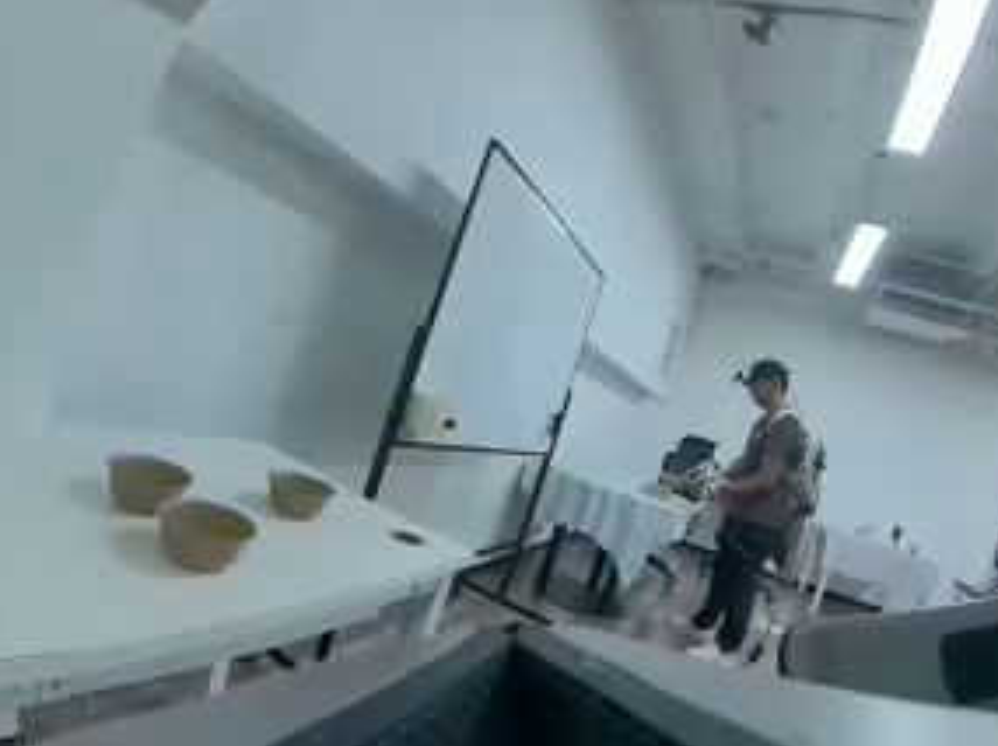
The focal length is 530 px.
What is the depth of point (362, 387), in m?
1.656
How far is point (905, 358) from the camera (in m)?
4.286
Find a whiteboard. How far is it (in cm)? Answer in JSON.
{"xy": [516, 302], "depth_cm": 173.0}
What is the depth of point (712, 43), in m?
2.266
